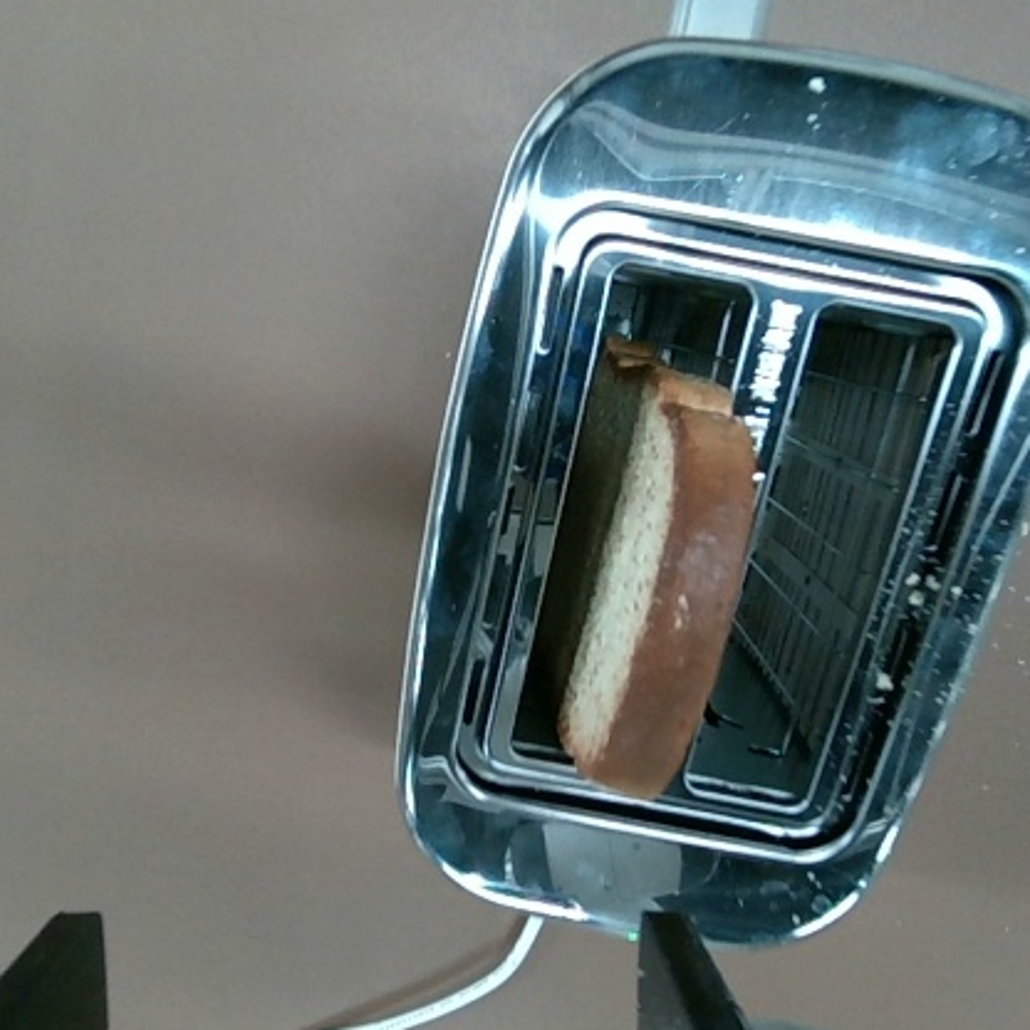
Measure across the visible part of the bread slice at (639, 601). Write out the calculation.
Real size ≈ 10.4 cm
Edge pixels: (600, 782), (689, 376)
Size in pixels = √((689 - 600)² + (782 - 376)²) = 416 px
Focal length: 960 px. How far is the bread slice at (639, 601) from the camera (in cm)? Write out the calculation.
Distance = focal length · real size / size in pixels = 960 · 10.4 / 416 = 24.0 cm
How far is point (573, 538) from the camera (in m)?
0.267
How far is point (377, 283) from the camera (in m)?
0.419
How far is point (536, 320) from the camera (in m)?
0.242
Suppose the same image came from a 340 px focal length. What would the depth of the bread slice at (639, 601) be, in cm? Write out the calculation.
Distance = focal length · real size / size in pixels = 340 · 10.4 / 416 = 8.5 cm
